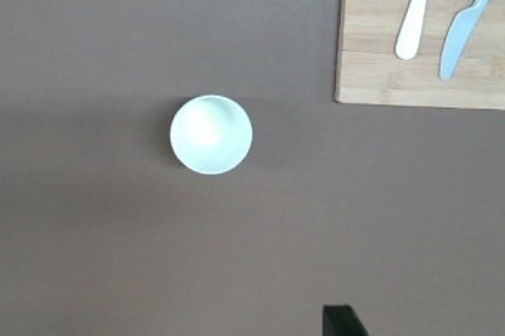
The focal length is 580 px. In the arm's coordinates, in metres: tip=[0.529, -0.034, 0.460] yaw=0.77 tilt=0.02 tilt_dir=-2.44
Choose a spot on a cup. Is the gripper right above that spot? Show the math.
Cup: pixel (211, 129)
Going straight down, the gripper lands at: (184, 117)
Error right in the picture ≈ 0.028 m
Error up in the picture ≈ -0.014 m
Picture right, in the arm's axes = (cos(yaw), sin(yaw)) = (cos(0.77), sin(0.77)) = (0.718, 0.696)
Picture up, in the arm's axes = (-sin(yaw), cos(yaw)) = (-0.696, 0.718)
Move = error right × picture right + error up × picture up = 0.028 × (0.718, 0.696) + (-0.014) × (-0.696, 0.718) = (0.030, 0.009) m
New position = tip + move = (0.529, -0.034) + (0.030, 0.009) = (0.559, -0.025) m
Distance to move = √(0.030² + 0.009²) = 0.031 m
Lined up (within 0.02 m)? 0.031 ≥ 0.02, so no
